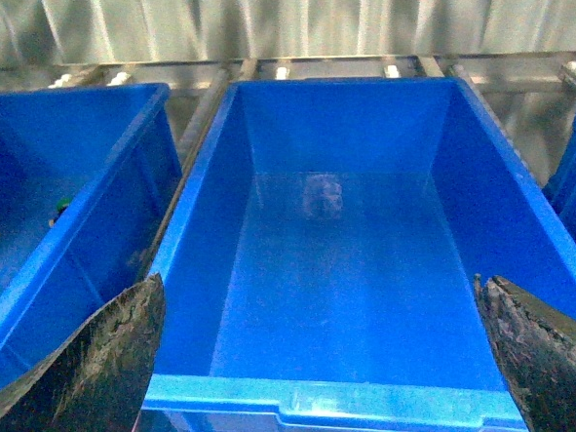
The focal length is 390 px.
Question: How do I reposition the tool tip sideways and up or down so it's aimed at the box at column 335, row 393? Reply in plain English.
Answer: Centering the claw on the box at column 335, row 393 means moving it 2.1 centimeters to the right and 14.4 centimeters down.

Question: Quick check: fingertips to the box at column 335, row 393, along the approach axis, how far? Reply in plain English.
Answer: The box at column 335, row 393 lies ahead of the gripper tips, along the gripper axis, by 6.7 centimeters.

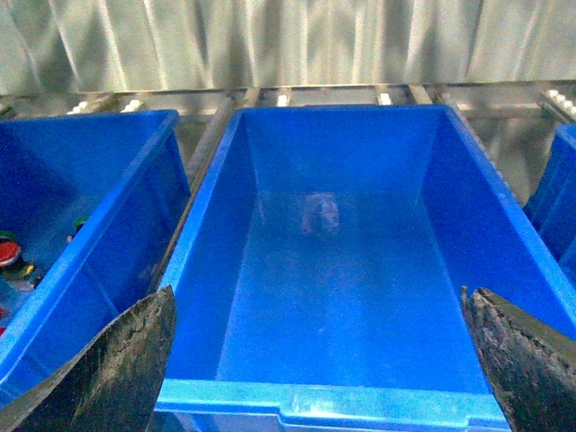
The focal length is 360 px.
Question: How do I reposition the tool tip sideways and up or down so it's aimed at the box at column 324, row 400? Reply in plain English.
Answer: Centering the claw on the box at column 324, row 400 means moving it 1.5 centimeters to the right and 14.4 centimeters down.

Question: Quick check: fingertips to the box at column 324, row 400, along the approach axis, how far? Reply in plain English.
Answer: The box at column 324, row 400 lies ahead of the gripper tips, along the gripper axis, by 6.4 centimeters.

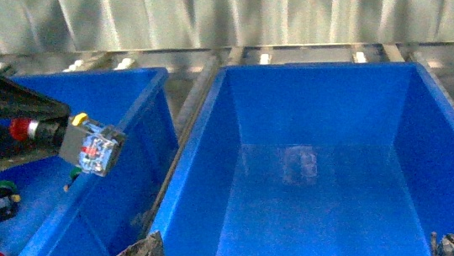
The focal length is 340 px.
Question: Quick check: fingertips to the held button at column 91, row 149, along the approach axis, how far? Reply in plain English.
Answer: The held button at column 91, row 149 lies ahead of the gripper tips, along the gripper axis, by 13.7 centimeters.

